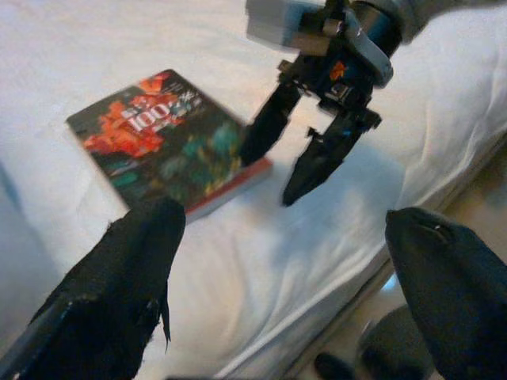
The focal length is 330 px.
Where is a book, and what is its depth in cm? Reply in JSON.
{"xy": [166, 143], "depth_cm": 34.3}
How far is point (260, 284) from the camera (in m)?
0.295
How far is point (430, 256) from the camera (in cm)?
7.9
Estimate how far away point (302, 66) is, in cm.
22.3
